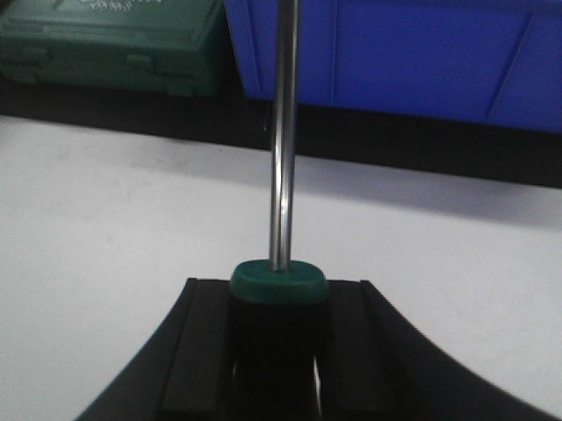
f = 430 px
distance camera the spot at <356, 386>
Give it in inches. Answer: 3 inches
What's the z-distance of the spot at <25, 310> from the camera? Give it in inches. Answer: 19 inches
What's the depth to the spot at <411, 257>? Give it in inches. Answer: 19 inches
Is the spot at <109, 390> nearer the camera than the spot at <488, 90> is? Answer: yep
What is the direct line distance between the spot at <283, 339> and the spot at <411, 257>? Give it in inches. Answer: 16 inches
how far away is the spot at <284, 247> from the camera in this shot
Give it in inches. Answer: 4 inches
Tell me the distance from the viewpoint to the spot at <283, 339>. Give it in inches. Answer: 4 inches
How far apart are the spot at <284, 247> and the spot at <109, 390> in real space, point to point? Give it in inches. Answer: 2 inches
